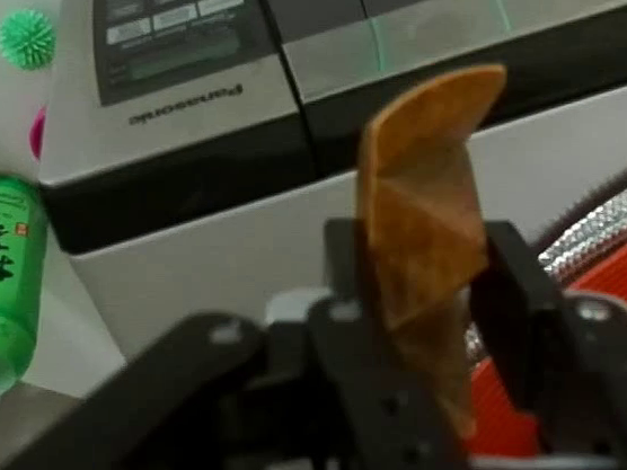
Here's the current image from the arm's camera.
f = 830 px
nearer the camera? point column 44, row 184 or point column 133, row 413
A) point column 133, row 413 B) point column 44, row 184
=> A
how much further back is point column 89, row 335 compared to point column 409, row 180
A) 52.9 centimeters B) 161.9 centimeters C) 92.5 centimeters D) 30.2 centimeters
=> A
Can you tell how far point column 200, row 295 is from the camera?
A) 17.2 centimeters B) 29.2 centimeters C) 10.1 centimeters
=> B
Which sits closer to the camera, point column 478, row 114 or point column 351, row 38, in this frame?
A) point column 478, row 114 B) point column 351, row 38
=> A
